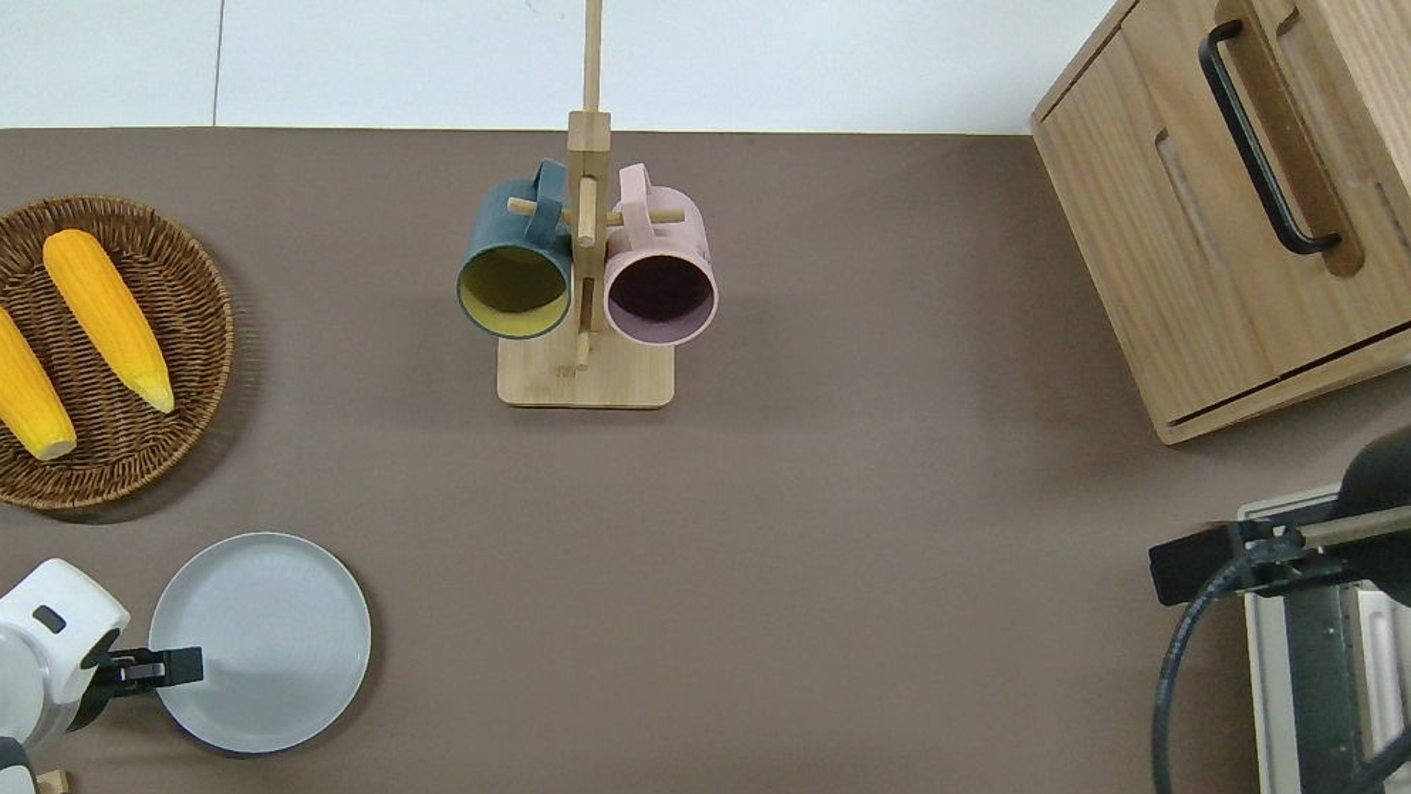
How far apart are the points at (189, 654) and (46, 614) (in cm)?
14.5
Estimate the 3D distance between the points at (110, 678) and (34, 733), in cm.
9.2
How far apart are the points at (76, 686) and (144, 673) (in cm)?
8.9
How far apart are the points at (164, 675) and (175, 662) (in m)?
0.015
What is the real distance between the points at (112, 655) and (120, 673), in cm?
2.8
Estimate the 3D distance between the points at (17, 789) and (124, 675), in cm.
17.6
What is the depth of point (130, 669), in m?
0.727
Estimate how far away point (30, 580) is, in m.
0.638
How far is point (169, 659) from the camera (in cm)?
73.4
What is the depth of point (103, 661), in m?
0.702
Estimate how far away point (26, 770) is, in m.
0.567
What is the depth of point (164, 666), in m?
0.726
